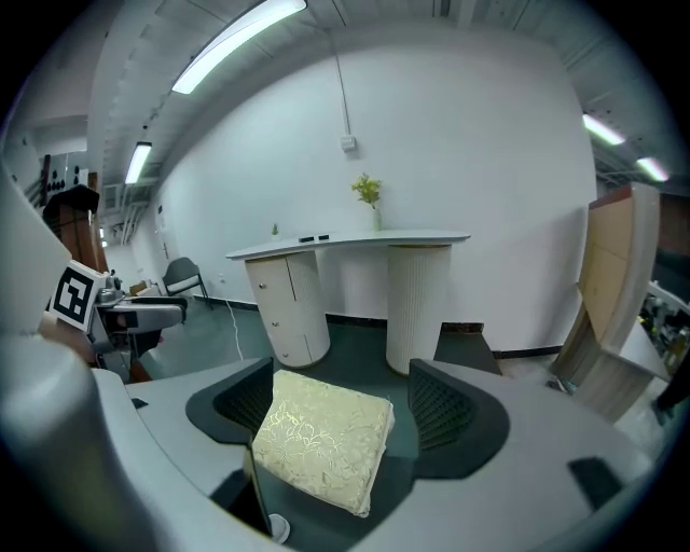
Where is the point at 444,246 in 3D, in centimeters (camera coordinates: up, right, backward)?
(12.5, 37.4, -54.1)

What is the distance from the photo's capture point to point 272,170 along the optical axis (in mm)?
1003

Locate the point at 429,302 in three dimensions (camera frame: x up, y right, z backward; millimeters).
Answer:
(-91, 346, -610)

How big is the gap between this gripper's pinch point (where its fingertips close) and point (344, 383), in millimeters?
857

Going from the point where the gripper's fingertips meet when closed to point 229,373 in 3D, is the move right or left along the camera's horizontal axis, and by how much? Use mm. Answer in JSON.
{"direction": "left", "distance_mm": 45}

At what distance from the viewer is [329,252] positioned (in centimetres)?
112.6

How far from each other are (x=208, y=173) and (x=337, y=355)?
2.03m

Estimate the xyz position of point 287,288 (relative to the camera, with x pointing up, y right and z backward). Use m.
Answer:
(-0.040, -0.271, -0.744)

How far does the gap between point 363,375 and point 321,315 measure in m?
0.42

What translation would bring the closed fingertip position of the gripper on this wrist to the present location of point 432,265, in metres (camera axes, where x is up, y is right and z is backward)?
(0.106, 0.338, -0.454)

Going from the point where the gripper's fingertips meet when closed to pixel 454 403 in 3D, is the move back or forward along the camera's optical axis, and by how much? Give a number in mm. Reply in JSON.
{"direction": "back", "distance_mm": 60}

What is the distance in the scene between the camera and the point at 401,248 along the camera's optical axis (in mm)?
588

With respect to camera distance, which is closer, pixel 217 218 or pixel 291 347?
pixel 291 347

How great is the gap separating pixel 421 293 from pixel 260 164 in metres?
1.39

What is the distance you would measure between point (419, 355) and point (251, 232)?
1507 mm

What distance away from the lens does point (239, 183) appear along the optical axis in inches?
43.61

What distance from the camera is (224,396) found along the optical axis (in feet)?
0.15

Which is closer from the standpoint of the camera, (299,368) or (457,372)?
(457,372)

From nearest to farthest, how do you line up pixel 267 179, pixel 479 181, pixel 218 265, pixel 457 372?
pixel 457 372
pixel 479 181
pixel 267 179
pixel 218 265

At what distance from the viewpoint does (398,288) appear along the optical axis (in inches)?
25.98

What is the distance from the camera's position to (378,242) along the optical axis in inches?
21.49

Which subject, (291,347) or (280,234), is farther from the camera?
(280,234)

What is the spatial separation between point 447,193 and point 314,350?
119.6cm

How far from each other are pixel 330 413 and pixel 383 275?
869mm

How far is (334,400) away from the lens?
1.112ft

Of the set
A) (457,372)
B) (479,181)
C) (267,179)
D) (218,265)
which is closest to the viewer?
(457,372)

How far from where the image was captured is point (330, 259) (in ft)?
3.74
